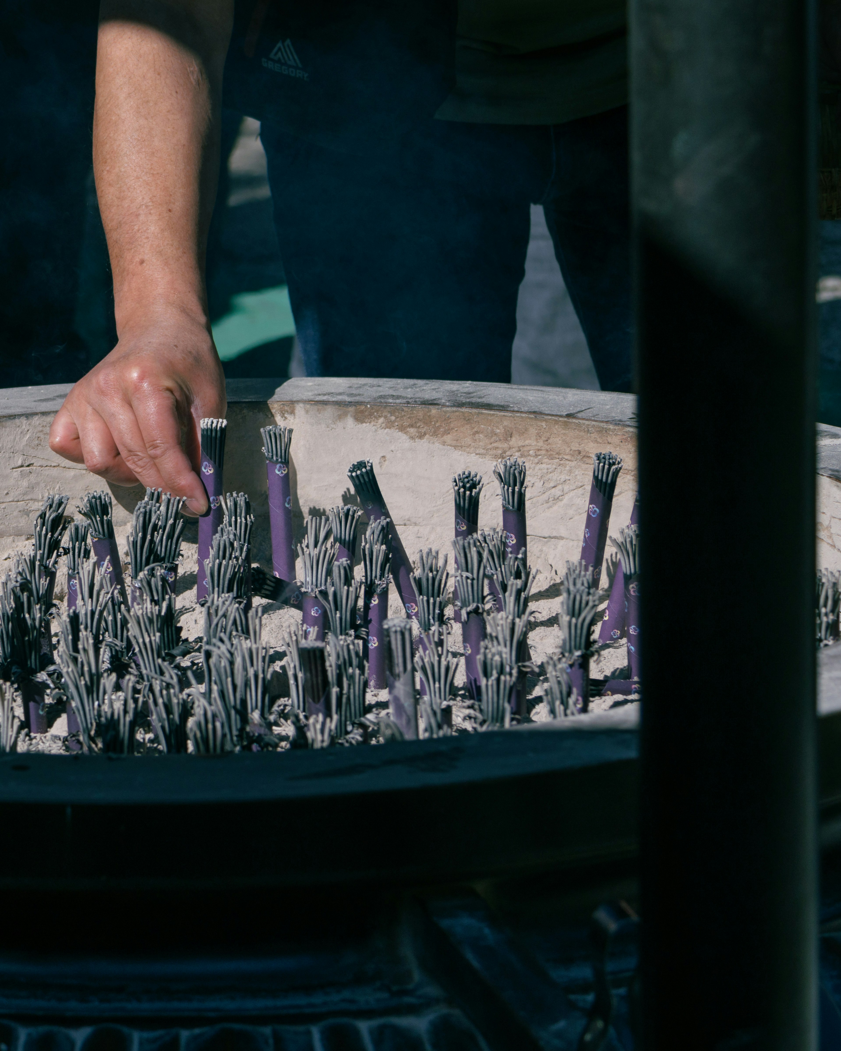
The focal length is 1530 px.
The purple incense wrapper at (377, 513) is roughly 1.7 centimeters across.
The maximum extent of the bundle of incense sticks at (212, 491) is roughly 12.0 centimeters.
